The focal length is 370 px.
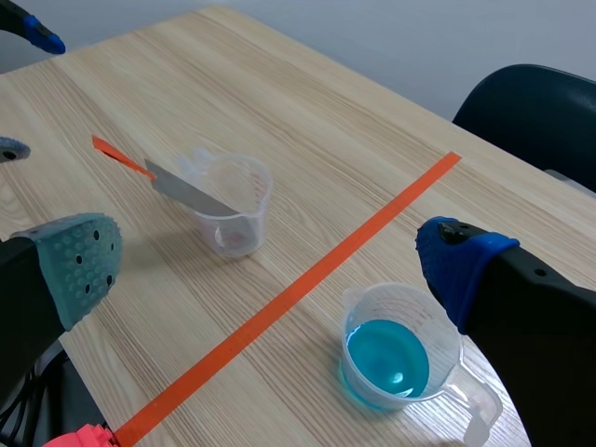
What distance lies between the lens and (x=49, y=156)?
1.677 ft

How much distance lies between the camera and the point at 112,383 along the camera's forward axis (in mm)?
334

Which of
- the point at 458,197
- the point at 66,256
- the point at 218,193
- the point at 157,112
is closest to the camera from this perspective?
the point at 66,256

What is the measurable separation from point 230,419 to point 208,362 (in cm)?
5.6

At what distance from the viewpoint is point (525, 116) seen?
0.581 meters

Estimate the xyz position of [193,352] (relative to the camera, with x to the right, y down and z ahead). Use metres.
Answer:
(-0.107, 0.127, 0.353)

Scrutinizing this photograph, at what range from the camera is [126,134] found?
1.792ft

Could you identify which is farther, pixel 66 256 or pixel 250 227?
pixel 250 227

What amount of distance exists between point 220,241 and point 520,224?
372mm

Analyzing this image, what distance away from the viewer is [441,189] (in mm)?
496

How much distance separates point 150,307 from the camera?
380 mm

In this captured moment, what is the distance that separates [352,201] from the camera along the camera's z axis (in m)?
0.479

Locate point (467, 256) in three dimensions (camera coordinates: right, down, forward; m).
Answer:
(0.040, 0.009, 0.089)

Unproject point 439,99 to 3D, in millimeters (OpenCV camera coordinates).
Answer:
(417, -377, 1116)

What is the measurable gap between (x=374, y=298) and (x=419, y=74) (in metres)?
0.912

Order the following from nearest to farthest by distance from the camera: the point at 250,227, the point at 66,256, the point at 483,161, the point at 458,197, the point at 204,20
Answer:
the point at 66,256 < the point at 250,227 < the point at 458,197 < the point at 483,161 < the point at 204,20

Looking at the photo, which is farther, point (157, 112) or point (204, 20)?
point (204, 20)

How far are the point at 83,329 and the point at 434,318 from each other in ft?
1.108

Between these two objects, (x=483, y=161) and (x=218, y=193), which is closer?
(x=218, y=193)

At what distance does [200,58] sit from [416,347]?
0.627 metres

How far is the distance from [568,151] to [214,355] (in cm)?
59.6

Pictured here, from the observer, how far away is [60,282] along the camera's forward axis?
88mm

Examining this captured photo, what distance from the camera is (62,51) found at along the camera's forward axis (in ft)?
0.998
